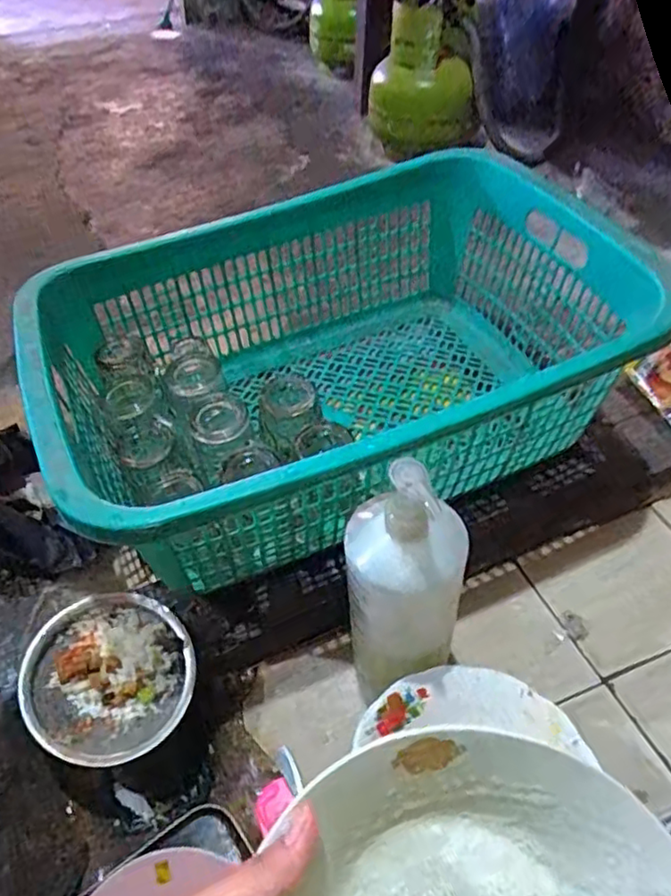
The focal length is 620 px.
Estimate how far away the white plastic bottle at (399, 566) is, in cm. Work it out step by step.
Edges: (399, 459), (417, 673)
Actual span ~ 19.6 cm
Span in pixels = sqrt((417 - 399)**2 + (673 - 459)**2) = 215 px
Depth = focal length * actual span / span in pixels = 620 * 19.6 / 215 = 56.5 cm
